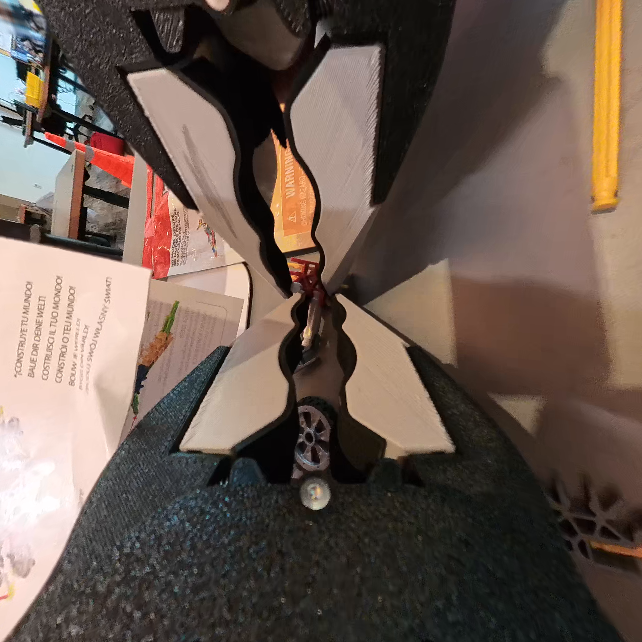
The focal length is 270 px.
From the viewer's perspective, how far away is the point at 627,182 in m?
0.09

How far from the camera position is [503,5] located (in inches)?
4.52

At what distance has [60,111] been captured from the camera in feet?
9.76

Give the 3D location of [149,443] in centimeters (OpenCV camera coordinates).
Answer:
(-4.1, 2.9, 6.4)

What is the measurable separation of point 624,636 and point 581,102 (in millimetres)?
178

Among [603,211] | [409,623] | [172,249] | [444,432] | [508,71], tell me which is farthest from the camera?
[172,249]

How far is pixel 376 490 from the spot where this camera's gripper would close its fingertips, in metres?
0.11

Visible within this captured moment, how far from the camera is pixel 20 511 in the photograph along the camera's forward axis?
0.07 meters

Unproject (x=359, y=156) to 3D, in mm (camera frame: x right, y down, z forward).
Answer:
(11, -48, 79)

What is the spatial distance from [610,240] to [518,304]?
0.105 feet

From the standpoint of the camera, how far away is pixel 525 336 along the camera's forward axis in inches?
4.10

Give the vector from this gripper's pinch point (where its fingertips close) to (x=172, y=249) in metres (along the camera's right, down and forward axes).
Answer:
(-0.172, -0.067, 0.160)

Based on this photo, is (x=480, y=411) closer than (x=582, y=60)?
Yes

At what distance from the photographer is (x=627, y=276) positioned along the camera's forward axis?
3.46 inches

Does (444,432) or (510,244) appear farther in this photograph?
(510,244)

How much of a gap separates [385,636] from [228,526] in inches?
1.09

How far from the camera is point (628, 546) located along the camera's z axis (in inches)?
3.19

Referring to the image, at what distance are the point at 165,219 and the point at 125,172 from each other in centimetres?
304.3

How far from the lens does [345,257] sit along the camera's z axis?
11.1cm

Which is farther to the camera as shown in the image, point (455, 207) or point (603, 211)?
point (455, 207)

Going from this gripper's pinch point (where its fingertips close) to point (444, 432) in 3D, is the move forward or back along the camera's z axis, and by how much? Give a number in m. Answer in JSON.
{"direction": "back", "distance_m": 0.085}

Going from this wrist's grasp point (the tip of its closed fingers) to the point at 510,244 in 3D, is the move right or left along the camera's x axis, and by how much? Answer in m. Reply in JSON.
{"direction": "right", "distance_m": 0.076}

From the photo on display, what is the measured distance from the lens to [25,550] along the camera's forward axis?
7.1 cm

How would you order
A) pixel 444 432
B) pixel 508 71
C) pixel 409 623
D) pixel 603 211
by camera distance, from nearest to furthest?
pixel 409 623, pixel 444 432, pixel 603 211, pixel 508 71

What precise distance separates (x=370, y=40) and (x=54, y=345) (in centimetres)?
10.6

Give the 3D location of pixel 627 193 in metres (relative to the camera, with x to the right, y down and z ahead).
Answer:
(0.101, -0.042, 0.089)

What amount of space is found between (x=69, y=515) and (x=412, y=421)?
0.09 meters
